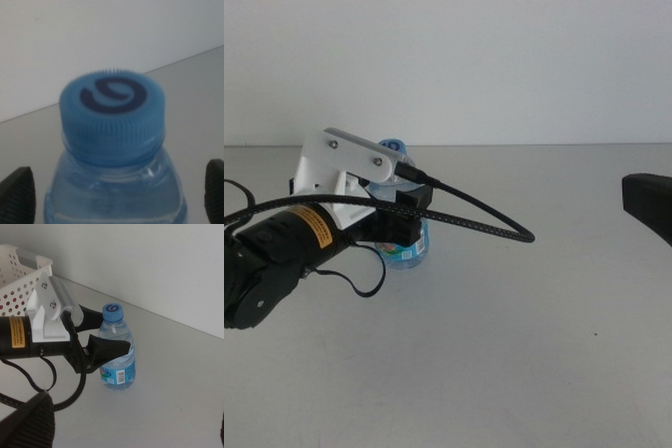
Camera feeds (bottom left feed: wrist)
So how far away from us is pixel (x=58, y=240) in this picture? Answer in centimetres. 75.2cm.
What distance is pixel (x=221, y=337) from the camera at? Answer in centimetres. 60.5cm.
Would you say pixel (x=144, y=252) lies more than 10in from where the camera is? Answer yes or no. Yes.
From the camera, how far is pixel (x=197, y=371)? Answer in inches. 21.1in.
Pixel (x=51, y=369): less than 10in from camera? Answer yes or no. No.
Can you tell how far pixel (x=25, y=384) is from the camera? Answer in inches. 21.1in.
